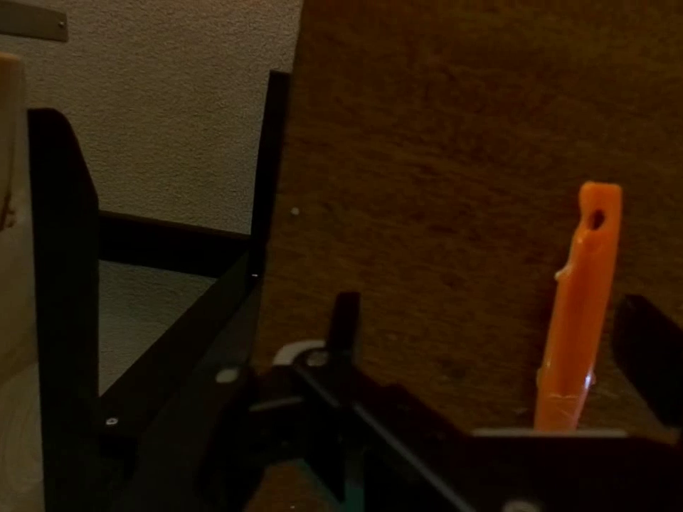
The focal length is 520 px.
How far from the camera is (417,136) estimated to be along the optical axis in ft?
0.561

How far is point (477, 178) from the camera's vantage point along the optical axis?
0.173m

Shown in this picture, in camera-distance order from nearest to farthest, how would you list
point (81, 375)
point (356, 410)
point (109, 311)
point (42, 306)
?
1. point (356, 410)
2. point (42, 306)
3. point (81, 375)
4. point (109, 311)

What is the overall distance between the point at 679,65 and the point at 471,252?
0.288ft

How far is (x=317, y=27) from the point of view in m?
0.164

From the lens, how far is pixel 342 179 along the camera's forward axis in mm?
178

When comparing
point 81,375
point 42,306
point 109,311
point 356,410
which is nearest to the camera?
point 356,410

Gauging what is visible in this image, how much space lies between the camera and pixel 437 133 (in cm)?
17.0

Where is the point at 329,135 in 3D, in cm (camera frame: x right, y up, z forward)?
(-0.4, 4.0, 17.4)

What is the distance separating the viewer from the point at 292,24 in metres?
0.853

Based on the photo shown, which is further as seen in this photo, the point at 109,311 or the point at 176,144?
the point at 109,311

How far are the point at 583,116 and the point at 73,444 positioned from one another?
0.291 meters

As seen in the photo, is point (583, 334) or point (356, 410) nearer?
point (356, 410)

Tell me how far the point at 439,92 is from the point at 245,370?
10.6 centimetres

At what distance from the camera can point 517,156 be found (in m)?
0.169

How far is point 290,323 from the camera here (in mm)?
198

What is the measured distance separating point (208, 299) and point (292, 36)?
1.569 feet

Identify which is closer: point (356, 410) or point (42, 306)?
point (356, 410)

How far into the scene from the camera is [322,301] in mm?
194

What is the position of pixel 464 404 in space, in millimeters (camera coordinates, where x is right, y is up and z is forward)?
(49, -58, 202)

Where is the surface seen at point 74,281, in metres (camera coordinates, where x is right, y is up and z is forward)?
(-0.123, -0.012, 0.254)

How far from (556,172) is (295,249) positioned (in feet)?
0.307

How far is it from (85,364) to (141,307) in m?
0.762
